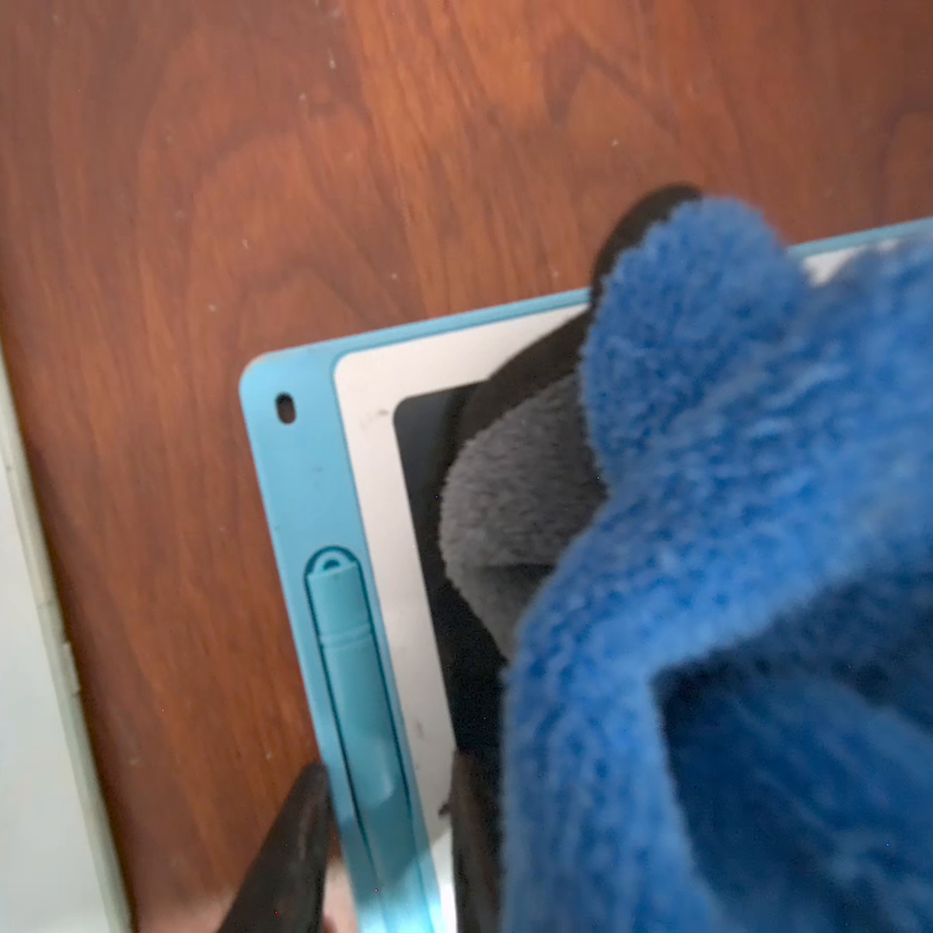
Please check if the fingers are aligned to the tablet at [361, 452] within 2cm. Nope.
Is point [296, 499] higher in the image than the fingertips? Yep.
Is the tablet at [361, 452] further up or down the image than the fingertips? Up.
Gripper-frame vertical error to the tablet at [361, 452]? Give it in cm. Up by 5.0cm.
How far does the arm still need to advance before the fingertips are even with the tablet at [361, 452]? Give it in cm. About 2.3cm.
